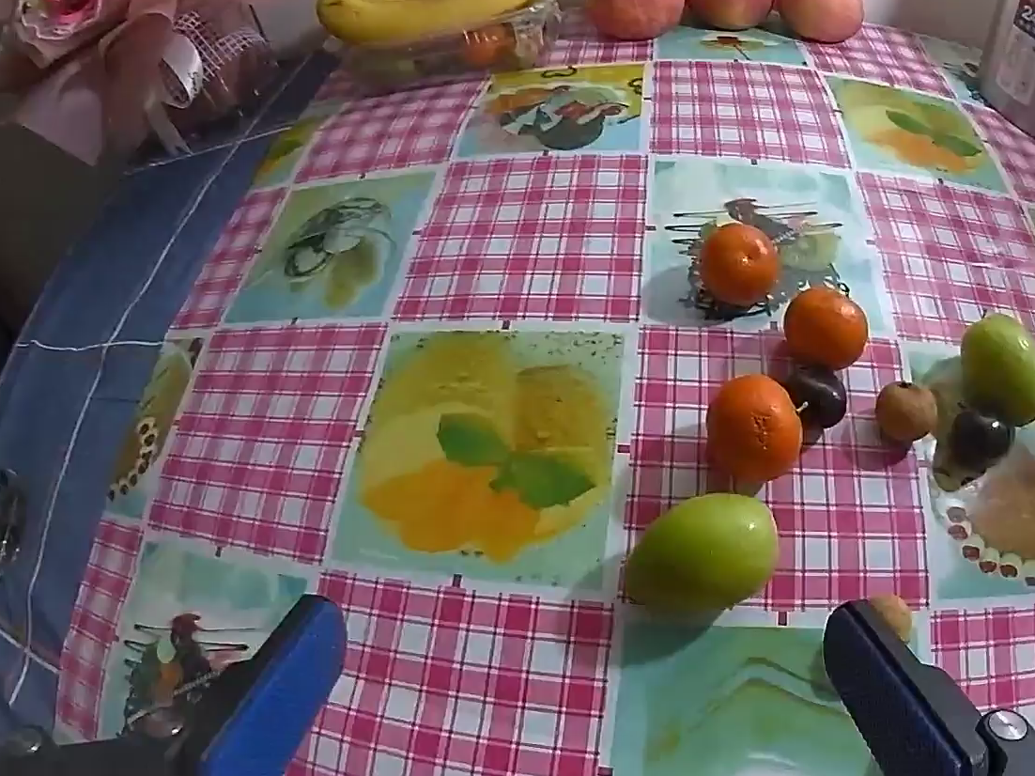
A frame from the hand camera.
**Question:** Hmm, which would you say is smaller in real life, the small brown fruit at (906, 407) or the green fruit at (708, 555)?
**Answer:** the small brown fruit

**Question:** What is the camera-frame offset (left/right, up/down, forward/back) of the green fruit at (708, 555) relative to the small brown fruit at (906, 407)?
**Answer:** left 3.4 inches; down 1.9 inches; back 1.0 inches

